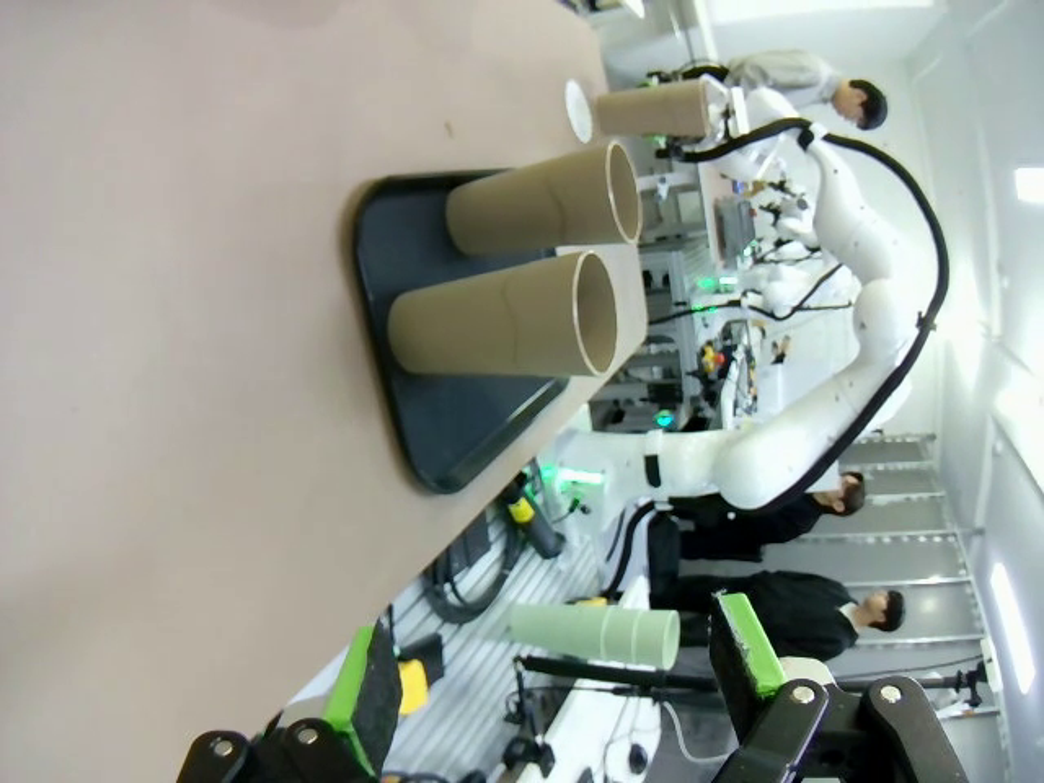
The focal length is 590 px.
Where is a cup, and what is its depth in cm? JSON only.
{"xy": [571, 199], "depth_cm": 44.6}
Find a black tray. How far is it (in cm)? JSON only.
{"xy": [454, 420], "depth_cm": 51.6}
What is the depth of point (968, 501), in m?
3.570
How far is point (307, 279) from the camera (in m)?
0.369
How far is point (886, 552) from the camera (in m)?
3.618
